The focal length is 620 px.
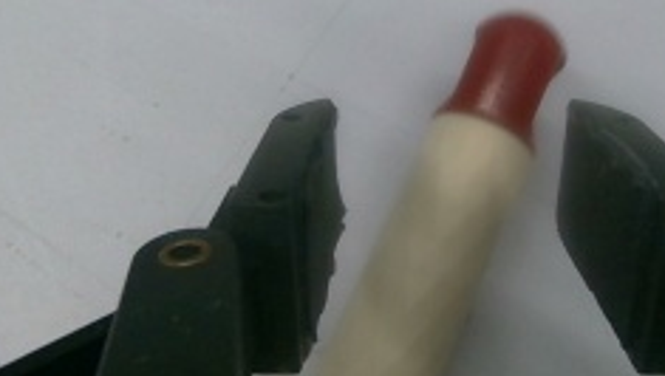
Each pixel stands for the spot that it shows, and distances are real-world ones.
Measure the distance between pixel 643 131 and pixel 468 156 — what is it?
4.5 centimetres

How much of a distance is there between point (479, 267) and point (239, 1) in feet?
0.336

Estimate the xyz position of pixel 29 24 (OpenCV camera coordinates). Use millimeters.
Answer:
(-84, -46, 178)

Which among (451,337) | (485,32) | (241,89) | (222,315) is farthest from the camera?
(241,89)

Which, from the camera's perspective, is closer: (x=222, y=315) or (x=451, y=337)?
(x=222, y=315)

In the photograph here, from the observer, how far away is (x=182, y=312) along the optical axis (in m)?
0.064

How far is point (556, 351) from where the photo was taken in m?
0.134

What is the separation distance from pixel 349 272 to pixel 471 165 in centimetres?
3.9

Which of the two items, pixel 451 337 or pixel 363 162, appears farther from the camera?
pixel 363 162

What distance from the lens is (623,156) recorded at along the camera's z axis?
8.0 centimetres

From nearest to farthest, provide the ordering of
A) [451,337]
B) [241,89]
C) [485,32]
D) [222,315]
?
[222,315]
[451,337]
[485,32]
[241,89]

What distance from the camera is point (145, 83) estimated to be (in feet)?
0.550

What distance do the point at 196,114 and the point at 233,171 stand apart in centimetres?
2.0

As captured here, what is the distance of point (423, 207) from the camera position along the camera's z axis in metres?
0.127

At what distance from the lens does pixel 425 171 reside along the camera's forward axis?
13.0 cm

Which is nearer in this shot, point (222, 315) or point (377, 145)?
point (222, 315)

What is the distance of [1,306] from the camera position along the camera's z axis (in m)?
0.149

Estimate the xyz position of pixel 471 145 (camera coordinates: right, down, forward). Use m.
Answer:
(0.029, -0.009, 0.128)

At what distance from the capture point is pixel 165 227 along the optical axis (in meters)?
0.152

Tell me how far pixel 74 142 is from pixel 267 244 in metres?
0.106

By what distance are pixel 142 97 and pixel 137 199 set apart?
0.029 metres

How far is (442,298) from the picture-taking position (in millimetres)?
121

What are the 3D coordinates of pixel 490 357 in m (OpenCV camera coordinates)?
(0.035, 0.037, 0.134)
